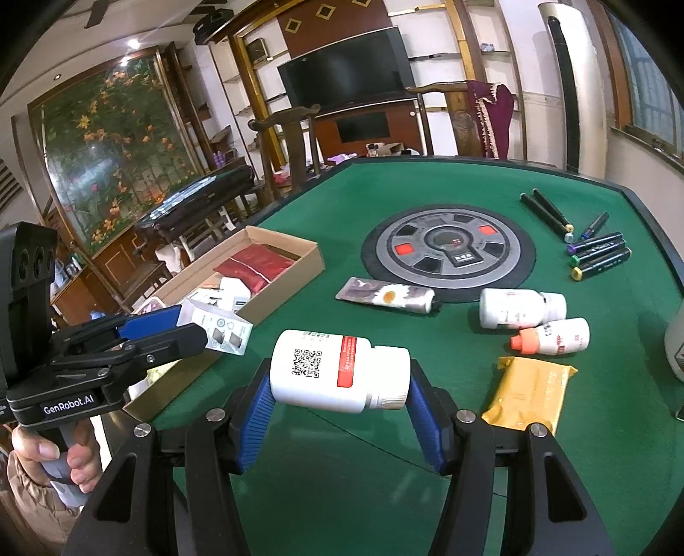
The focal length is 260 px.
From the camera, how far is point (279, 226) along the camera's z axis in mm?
502

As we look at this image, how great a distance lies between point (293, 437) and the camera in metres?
0.179

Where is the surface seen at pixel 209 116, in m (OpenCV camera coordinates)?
(-1.770, -2.467, 2.662)

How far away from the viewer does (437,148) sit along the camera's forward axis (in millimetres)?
1927

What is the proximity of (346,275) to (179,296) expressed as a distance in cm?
28.7

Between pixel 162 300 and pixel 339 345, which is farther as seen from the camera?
pixel 162 300

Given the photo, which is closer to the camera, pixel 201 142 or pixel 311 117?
pixel 311 117

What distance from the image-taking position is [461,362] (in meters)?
0.189

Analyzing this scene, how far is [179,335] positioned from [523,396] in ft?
0.702

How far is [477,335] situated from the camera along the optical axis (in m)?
0.203

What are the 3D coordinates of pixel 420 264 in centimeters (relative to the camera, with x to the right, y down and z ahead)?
(9.5, -3.6, 29.3)

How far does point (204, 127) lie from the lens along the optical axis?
2.648m

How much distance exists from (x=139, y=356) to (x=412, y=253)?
299 millimetres

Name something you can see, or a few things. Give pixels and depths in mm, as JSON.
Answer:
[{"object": "white pill bottle", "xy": [338, 370], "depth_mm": 97}, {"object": "cardboard box", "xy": [295, 280], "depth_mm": 305}, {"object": "yellow packet", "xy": [528, 393], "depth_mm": 127}]

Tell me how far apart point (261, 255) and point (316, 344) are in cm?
28.1

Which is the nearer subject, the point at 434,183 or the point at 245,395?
the point at 245,395

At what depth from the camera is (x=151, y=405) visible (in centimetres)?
20.6

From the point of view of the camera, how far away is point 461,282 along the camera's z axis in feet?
0.834
